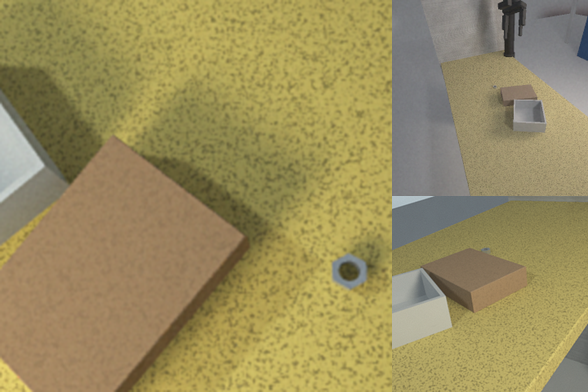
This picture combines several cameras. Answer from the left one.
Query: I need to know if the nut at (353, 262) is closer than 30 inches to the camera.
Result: yes
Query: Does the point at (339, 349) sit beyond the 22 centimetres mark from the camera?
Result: yes
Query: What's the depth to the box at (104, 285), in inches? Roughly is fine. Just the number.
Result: 14
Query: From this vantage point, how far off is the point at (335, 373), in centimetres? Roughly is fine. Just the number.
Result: 37
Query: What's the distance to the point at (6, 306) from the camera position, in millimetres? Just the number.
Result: 372
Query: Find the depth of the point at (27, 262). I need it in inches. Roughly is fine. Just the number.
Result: 15
